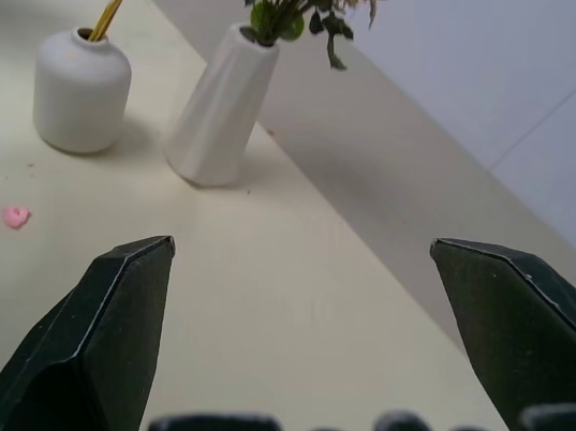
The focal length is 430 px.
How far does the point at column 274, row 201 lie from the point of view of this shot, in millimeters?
Roughly 430 mm.
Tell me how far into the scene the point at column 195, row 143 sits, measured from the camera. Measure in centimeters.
Roughly 37 cm.
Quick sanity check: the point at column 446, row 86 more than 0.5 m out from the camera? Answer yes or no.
Yes.
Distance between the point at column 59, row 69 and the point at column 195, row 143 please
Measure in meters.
Roughly 0.12 m.
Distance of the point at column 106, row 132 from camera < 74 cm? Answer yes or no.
Yes.
